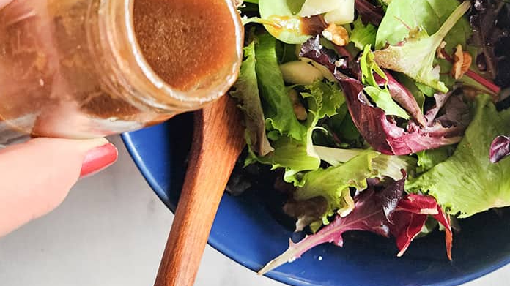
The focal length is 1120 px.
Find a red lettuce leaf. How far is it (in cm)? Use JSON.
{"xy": [377, 117], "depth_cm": 52.2}
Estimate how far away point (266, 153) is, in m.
0.540
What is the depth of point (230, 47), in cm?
43.8
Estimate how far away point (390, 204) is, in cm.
53.3
